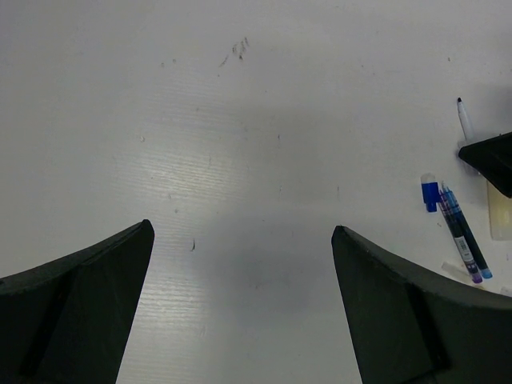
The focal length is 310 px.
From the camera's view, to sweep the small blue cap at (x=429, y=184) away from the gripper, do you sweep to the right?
yes
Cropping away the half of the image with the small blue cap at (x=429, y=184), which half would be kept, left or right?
left
